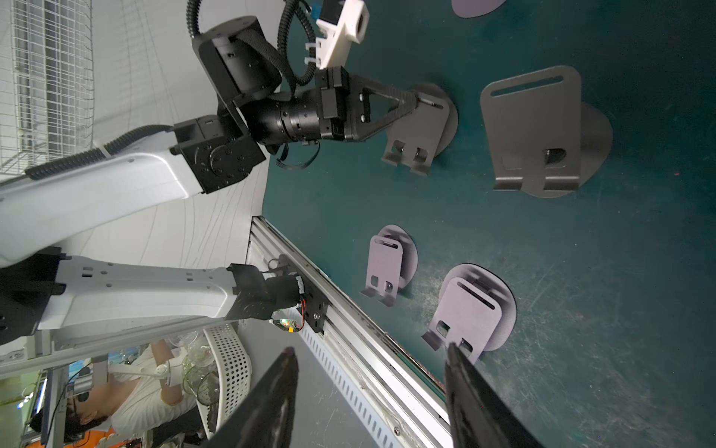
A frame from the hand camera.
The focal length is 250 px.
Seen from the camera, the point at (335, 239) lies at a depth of 47cm.
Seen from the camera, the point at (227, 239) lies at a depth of 72cm.
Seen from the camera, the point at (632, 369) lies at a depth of 20cm.
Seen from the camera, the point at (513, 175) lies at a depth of 21cm.
